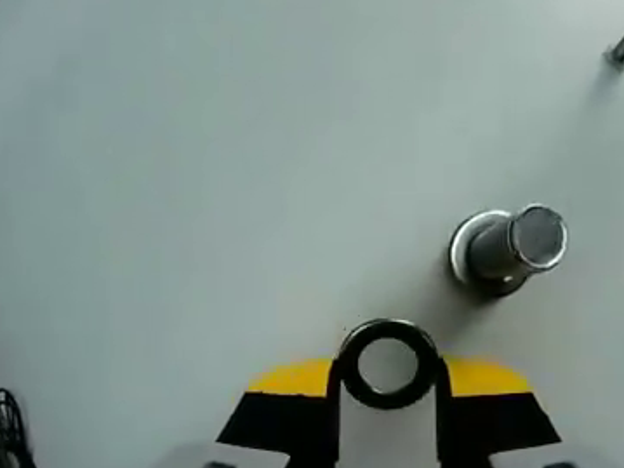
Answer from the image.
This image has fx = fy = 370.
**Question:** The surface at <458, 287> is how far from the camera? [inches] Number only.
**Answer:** 6.0

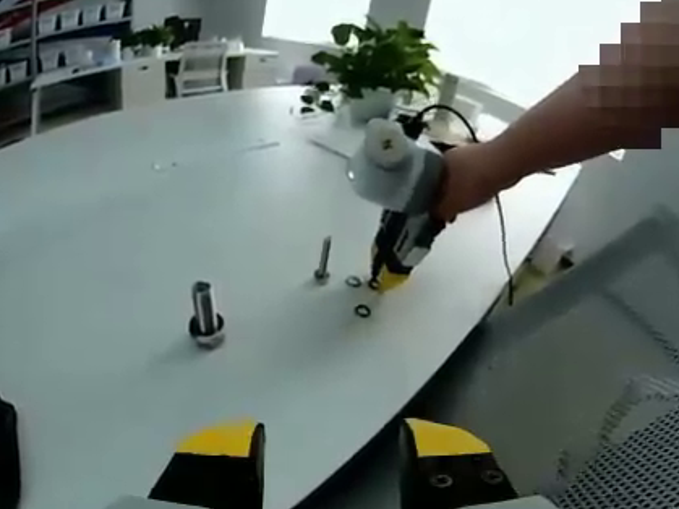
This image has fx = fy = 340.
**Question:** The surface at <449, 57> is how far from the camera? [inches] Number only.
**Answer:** 101.6

